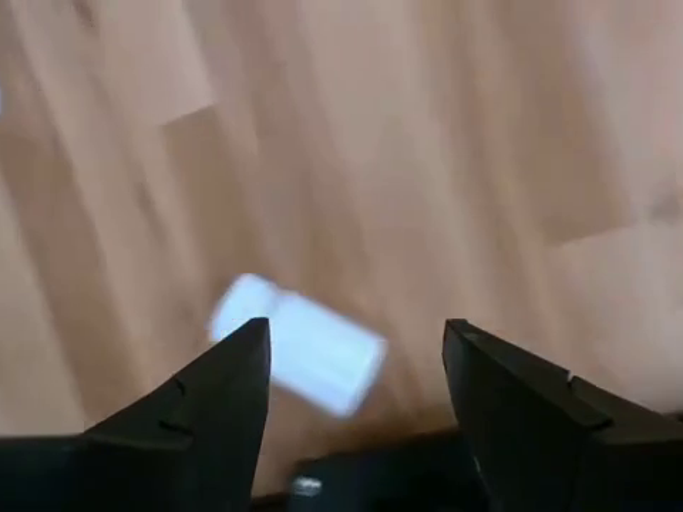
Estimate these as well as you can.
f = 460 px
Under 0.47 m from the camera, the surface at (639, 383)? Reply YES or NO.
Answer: YES
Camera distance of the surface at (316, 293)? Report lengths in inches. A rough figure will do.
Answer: 9
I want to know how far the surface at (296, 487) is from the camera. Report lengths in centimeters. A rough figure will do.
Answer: 21
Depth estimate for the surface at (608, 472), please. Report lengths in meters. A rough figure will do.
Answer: 0.06
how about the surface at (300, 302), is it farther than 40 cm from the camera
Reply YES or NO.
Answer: NO
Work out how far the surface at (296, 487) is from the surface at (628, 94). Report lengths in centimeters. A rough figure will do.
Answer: 23
